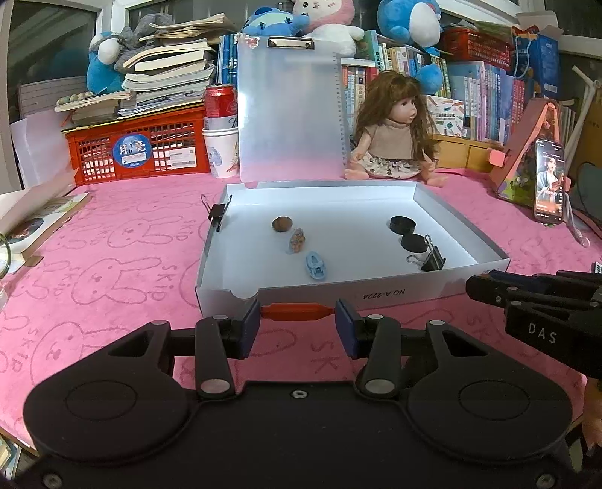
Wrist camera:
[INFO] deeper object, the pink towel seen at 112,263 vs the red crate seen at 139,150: the red crate
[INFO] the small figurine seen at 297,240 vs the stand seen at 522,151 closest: the small figurine
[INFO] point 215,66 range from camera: 48.6 centimeters
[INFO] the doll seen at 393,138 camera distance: 53.3 centimeters
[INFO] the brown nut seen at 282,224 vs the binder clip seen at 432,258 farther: the brown nut
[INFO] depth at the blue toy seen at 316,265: 26.7 centimeters
